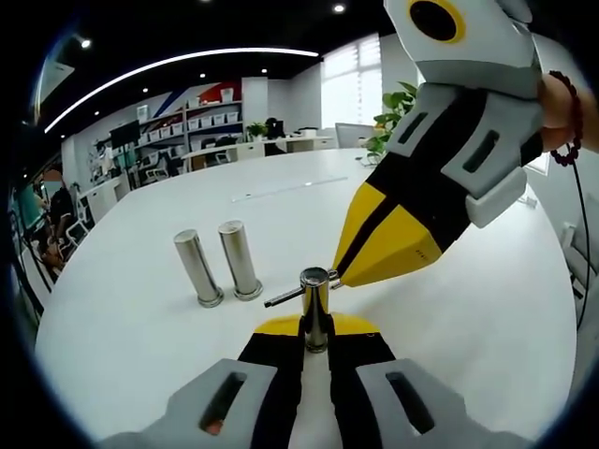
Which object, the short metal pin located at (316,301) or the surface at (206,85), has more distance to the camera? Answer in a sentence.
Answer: Between the short metal pin located at (316,301) and the surface at (206,85), the one lying at greater depth is the surface at (206,85).
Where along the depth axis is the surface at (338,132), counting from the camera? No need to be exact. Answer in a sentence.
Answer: The distance between the lens and the surface at (338,132) is 155 cm.
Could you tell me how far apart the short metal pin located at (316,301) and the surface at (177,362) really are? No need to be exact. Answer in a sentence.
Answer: In the real scene, the short metal pin located at (316,301) and the surface at (177,362) are separated by 11 cm, point to point.
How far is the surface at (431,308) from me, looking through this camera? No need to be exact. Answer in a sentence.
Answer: Seen from the camera, the surface at (431,308) lies at a depth of 13 cm.
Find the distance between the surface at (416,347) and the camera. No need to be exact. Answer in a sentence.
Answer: From where the picture was taken, the surface at (416,347) is about 11 cm away.
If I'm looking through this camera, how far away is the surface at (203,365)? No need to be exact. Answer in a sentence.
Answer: The surface at (203,365) sits 10 cm from the camera.
